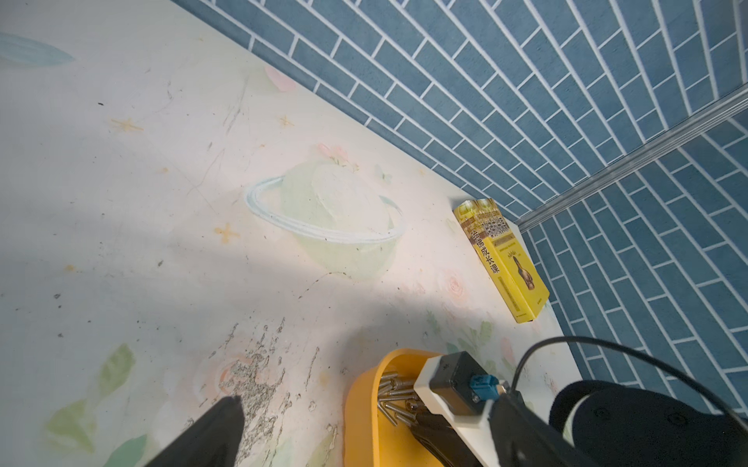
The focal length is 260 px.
the yellow tray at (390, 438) left-right offset from the jaws - right: 3 cm
jaw tips to the yellow tray forward along the gripper's pointing direction - 10 cm
